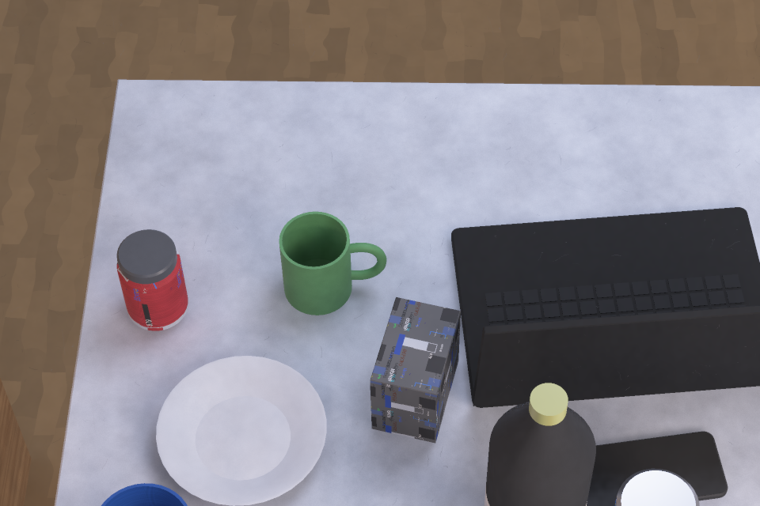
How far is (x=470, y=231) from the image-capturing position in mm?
1808

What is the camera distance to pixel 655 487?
5.001ft

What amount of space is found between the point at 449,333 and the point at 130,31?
1789mm

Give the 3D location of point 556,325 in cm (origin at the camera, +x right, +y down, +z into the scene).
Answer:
(15.7, 6.4, 151.6)

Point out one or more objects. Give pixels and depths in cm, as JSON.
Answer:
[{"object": "plate", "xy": [241, 430], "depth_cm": 168.4}, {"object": "mug", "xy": [319, 249], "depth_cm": 178.5}]

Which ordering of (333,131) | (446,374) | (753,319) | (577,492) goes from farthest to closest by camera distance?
(333,131) > (446,374) > (753,319) > (577,492)

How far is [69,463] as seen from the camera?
1670mm

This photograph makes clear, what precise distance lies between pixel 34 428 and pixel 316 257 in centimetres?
113.1

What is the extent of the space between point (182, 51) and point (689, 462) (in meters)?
1.817

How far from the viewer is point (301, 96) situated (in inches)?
76.07

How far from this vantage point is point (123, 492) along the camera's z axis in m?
1.538

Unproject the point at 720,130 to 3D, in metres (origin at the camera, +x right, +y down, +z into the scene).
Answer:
(0.378, -0.136, 1.896)

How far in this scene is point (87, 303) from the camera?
1776 millimetres

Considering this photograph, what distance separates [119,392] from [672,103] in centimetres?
69.5

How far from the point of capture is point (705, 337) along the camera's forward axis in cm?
156.8

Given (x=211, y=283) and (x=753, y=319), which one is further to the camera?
(x=211, y=283)

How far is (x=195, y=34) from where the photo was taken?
325.9 centimetres

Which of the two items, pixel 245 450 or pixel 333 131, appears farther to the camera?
pixel 333 131
